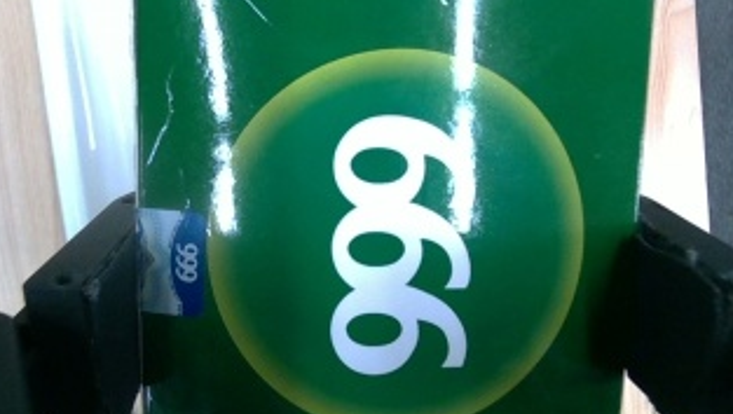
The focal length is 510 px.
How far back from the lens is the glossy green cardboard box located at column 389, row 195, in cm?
6.5
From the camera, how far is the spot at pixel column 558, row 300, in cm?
7.1
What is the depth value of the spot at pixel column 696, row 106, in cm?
36.9
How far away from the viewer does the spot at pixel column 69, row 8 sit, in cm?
25.1
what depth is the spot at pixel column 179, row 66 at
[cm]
6.1
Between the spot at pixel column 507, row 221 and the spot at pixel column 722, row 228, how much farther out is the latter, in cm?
113.4
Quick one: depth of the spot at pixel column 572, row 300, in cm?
7.1
